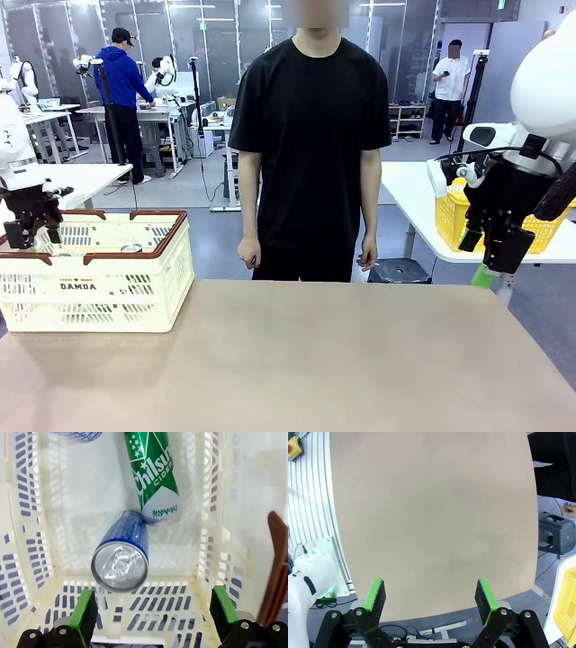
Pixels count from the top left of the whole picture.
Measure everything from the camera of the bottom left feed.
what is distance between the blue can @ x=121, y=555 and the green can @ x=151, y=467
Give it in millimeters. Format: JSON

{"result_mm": 106}

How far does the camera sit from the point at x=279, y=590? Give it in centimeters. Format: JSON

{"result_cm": 10.3}

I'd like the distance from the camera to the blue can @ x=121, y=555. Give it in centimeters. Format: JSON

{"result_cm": 17.6}

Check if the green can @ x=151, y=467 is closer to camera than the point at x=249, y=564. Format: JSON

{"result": false}

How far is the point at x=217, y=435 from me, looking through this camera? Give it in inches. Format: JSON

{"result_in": 7.6}

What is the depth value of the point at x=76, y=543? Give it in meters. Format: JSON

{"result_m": 0.313}

